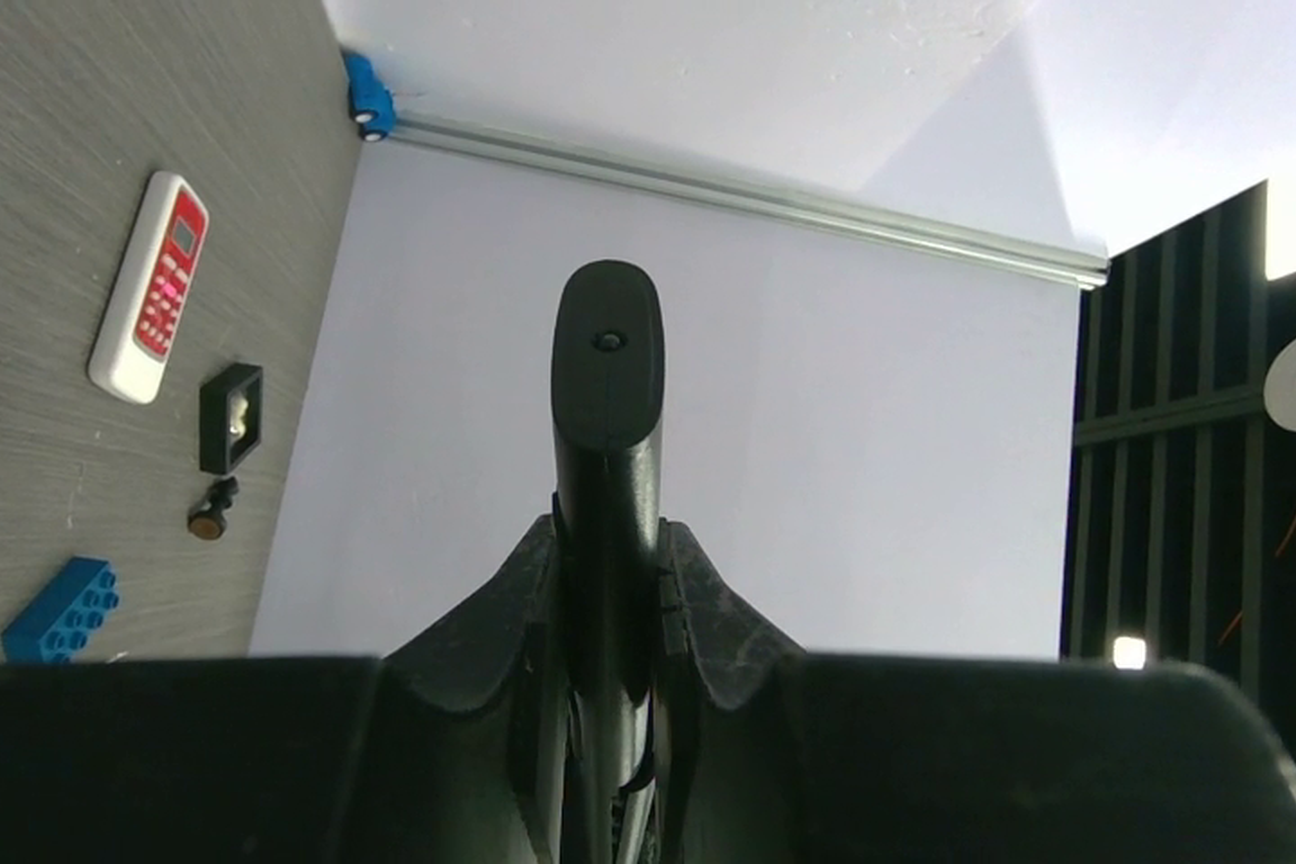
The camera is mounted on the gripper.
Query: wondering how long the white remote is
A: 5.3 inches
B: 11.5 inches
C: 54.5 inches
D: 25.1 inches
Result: A
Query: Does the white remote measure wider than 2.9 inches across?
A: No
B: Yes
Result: A
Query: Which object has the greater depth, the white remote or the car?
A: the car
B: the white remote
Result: A
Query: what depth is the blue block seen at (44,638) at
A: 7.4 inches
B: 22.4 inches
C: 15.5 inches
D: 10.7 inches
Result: C
